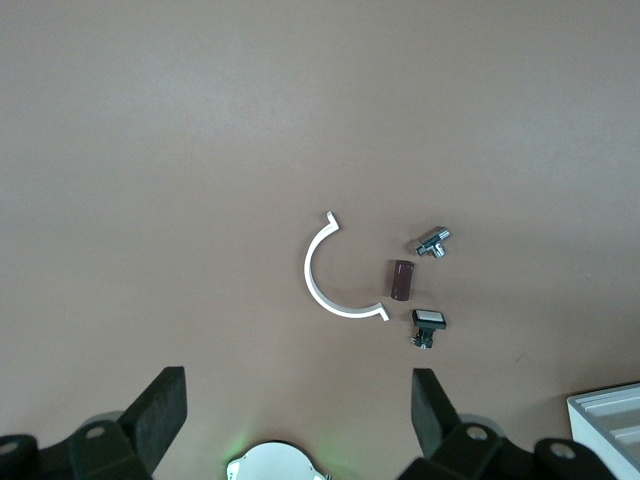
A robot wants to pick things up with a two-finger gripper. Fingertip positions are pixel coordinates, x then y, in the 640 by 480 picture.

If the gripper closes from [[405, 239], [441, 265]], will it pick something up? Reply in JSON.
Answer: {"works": true}

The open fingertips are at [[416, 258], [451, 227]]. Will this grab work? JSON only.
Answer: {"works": true}

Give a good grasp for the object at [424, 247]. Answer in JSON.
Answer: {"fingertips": [[424, 230], [442, 259]]}

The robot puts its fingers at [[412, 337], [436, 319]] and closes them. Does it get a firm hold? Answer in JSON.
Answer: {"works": false, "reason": "too_narrow"}

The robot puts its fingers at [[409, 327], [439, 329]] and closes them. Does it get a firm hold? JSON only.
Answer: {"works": true}

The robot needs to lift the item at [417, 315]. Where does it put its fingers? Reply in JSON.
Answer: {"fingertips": [[405, 324], [448, 325]]}

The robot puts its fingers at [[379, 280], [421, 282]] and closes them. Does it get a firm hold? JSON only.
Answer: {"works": true}

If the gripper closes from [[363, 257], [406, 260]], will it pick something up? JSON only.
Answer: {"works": false, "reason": "finger_hits_object"}

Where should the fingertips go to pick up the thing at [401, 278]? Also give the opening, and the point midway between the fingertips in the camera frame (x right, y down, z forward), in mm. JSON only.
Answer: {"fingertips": [[386, 276], [415, 280]], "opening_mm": 47, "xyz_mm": [127, 56, 635]}

